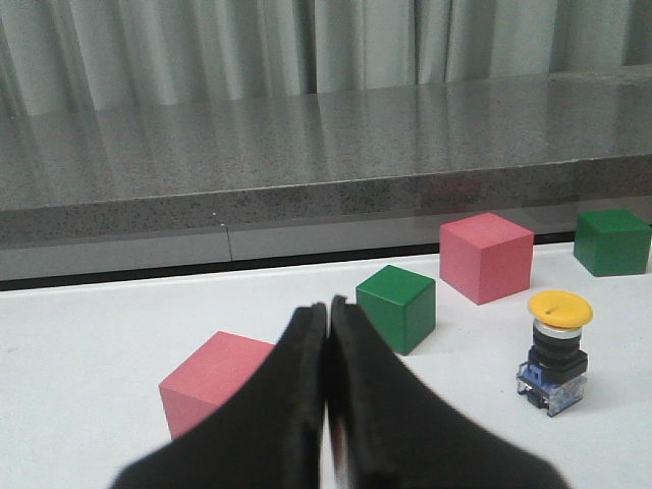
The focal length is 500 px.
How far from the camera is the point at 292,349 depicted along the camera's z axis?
0.097 metres

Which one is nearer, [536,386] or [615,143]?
[536,386]

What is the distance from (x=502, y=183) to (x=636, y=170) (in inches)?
5.52

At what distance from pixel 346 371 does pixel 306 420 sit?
0.058ft

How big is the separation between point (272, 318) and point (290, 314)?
1.8 cm

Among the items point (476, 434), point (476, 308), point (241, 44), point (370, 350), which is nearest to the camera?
point (476, 434)

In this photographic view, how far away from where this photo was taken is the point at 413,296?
1.313 feet

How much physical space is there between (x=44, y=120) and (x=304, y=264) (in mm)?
772

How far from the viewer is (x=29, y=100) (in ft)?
3.615

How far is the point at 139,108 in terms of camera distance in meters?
1.116

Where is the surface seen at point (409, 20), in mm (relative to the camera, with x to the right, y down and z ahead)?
(176, -431, 1078)

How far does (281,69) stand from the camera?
1.129m

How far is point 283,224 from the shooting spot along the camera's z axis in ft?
1.815

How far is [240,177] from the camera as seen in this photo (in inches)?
22.44

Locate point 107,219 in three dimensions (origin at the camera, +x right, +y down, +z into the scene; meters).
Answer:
(-0.234, -0.003, 0.536)

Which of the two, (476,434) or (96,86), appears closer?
(476,434)

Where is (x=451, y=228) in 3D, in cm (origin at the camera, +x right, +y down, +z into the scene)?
(12.1, 0.7, 48.6)

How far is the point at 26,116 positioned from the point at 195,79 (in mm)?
379

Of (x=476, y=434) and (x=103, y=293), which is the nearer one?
(x=476, y=434)

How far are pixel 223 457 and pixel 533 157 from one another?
554 millimetres

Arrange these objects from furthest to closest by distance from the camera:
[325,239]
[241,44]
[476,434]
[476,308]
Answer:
[241,44] > [325,239] > [476,308] > [476,434]

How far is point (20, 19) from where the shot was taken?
1.048 m

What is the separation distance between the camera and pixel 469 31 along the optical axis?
111.0cm
